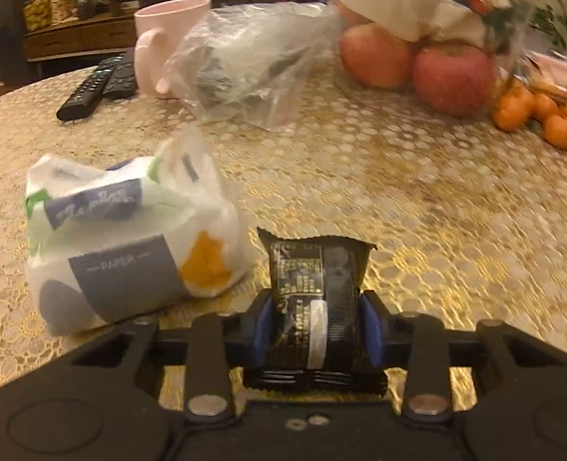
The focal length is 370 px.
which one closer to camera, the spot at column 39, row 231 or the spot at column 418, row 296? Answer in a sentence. That would be the spot at column 39, row 231.
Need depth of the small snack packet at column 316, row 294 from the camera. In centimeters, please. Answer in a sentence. That's 12.9 cm.
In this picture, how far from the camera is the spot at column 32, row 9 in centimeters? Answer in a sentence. It's about 160.9 cm away.
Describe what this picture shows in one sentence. A black gripper holds a small black packet on a table with a patterned gold and white covering, with a paper-wrapped pack, a pink mug, remote controls, a clear plastic bag and fruit around it.
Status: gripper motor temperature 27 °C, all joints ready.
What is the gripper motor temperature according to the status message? 27 °C
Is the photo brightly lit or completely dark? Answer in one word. Bright
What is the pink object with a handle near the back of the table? A mug
